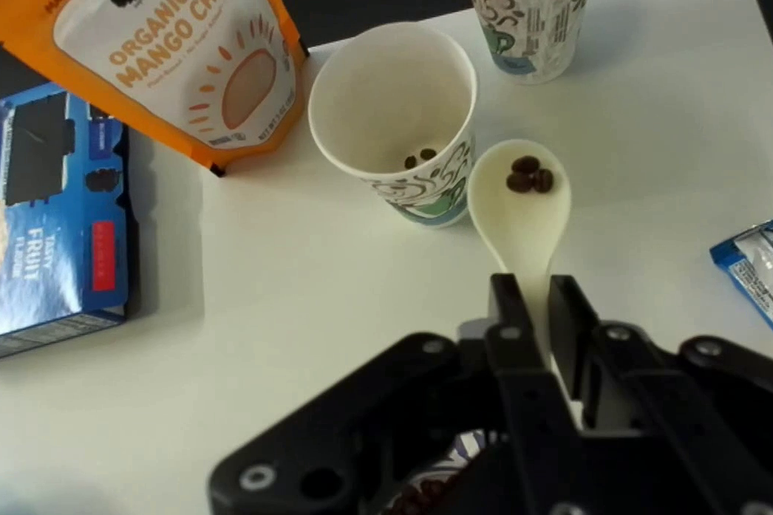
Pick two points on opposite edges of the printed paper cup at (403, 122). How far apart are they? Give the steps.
Physical size ≈ 8.5 cm
Endpoints: (308, 115), (473, 128)
Size in pixels = √((473 - 308)² + (128 - 115)²) = 166 px
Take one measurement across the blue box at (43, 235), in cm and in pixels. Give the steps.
Physical size ≈ 19.9 cm
Endpoints: (43, 85), (43, 345)
Size in pixels = 345 - 85 = 260 px
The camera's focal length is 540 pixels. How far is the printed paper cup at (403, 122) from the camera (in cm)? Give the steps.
Distance = focal length · physical size / size in pixels = 540 · 8.5 / 166 = 27.7 cm
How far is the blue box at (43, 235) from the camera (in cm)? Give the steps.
Distance = focal length · physical size / size in pixels = 540 · 19.9 / 260 = 41.3 cm
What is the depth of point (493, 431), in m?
0.109
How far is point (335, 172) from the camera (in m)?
0.395
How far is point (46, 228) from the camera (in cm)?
38.0
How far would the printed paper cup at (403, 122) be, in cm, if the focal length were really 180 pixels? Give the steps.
Distance = focal length · physical size / size in pixels = 180 · 8.5 / 166 = 9.2 cm
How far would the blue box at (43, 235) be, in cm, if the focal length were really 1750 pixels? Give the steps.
Distance = focal length · physical size / size in pixels = 1750 · 19.9 / 260 = 133.9 cm
